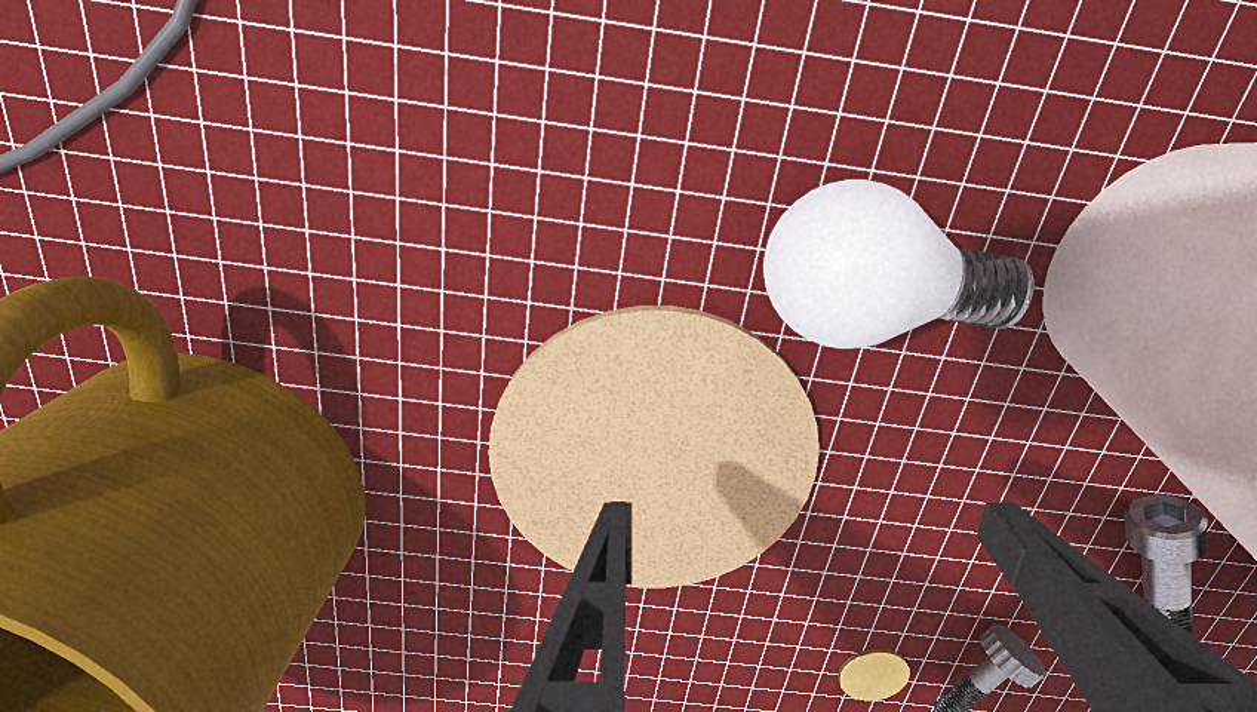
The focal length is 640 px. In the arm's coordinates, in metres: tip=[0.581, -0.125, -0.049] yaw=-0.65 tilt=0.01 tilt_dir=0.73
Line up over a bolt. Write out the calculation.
Bolt: at (1167, 551)
Where the gripper would land: (762, 404)
Error right in the image ≈ 0.116 m
Error up in the image ≈ -0.041 m
Image right, in the arm's axes = (cos(yaw), sin(yaw)) = (cos(-0.65), sin(-0.65)) = (0.796, -0.605)
Image up, in the arm's axes = (-sin(yaw), cos(yaw)) = (0.605, 0.796)
Move = error right × image right + error up × image up = 0.116 × (0.796, -0.605) + (-0.041) × (0.605, 0.796) = (0.068, -0.103) m
New position = tip + move = (0.581, -0.125) + (0.068, -0.103) = (0.649, -0.228) m
Distance to move = √(0.068² + (-0.103)²) = 0.123 m
Lined up before the move (within 0.02 m)? 0.123 ≥ 0.02, so no
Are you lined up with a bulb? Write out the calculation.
Bulb: at (881, 269)
Where the gripper would land: (762, 404)
Error right in the image ≈ 0.014 m
Error up in the image ≈ 0.049 m
Image right, in the arm's axes = (cos(yaw), sin(yaw)) = (cos(-0.65), sin(-0.65)) = (0.796, -0.605)
Image up, in the arm's axes = (-sin(yaw), cos(yaw)) = (0.605, 0.796)
Move = error right × image right + error up × image up = 0.014 × (0.796, -0.605) + 0.049 × (0.605, 0.796) = (0.041, 0.031) m
New position = tip + move = (0.581, -0.125) + (0.041, 0.031) = (0.622, -0.094) m
Distance to move = √(0.041² + 0.031²) = 0.051 m
Lined up (within 0.02 m)? 0.051 ≥ 0.02, so no
